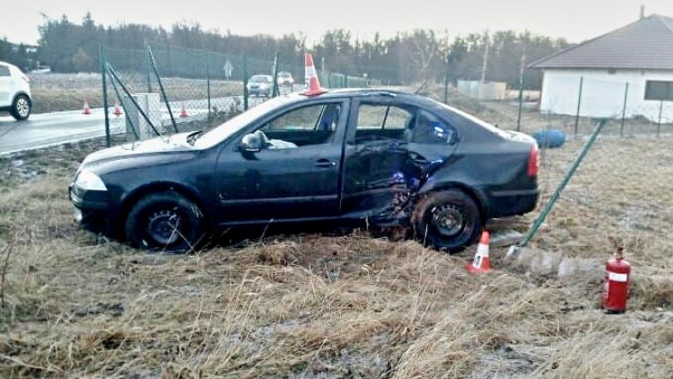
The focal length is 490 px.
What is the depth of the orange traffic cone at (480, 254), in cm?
426.6
